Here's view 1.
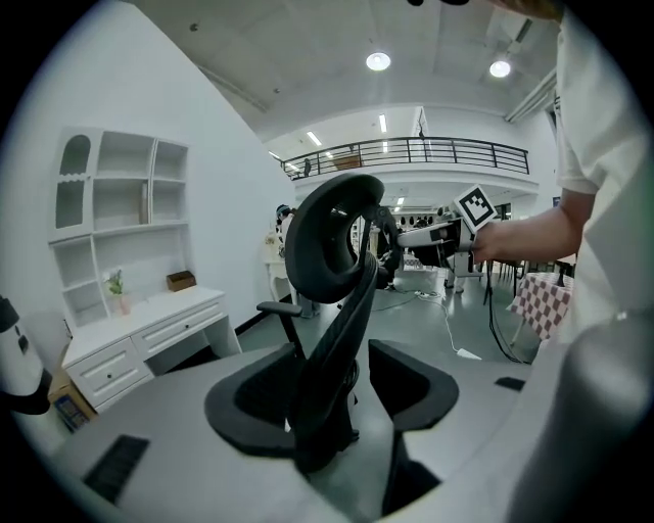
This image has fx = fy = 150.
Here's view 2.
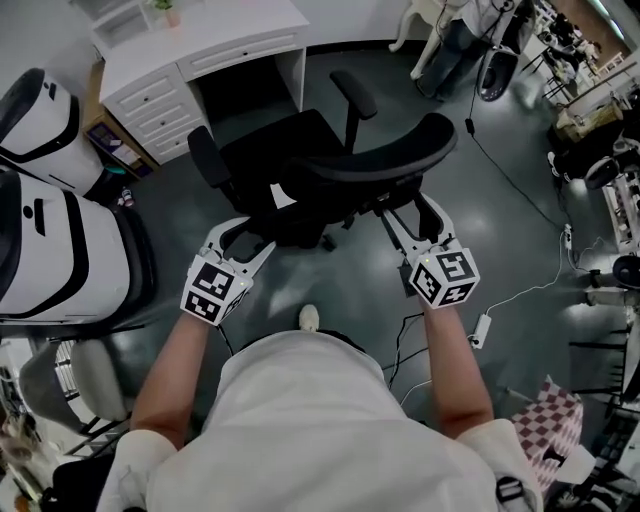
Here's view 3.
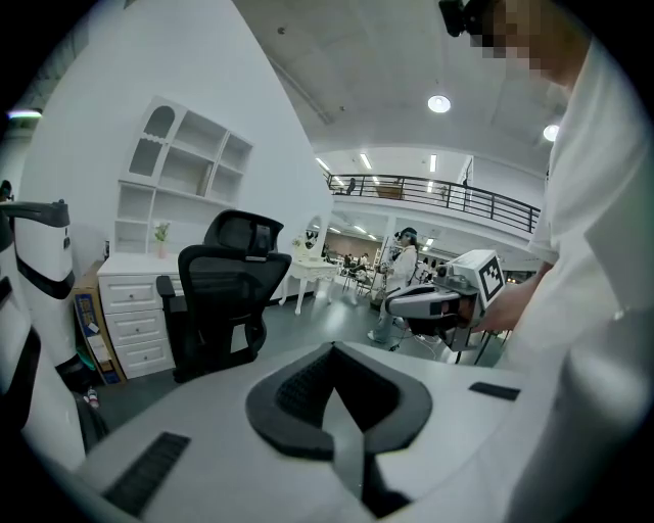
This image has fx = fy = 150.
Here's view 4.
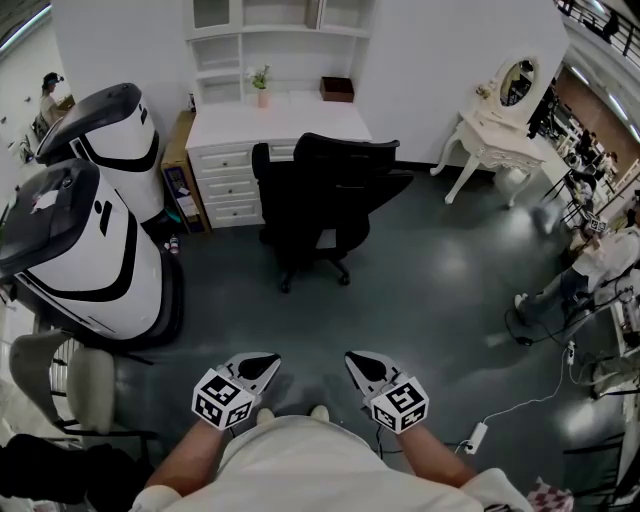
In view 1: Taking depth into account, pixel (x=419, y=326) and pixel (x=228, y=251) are 2.3 m apart.
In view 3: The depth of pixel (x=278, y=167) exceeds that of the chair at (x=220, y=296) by 1.1 m.
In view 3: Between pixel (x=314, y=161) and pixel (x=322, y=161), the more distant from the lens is pixel (x=322, y=161).
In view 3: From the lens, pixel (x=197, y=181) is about 1.0 m away.
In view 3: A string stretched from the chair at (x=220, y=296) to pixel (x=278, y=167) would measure 1.7 m.
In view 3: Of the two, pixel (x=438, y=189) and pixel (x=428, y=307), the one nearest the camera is pixel (x=428, y=307).
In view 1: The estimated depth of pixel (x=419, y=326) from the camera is 1.6 m.
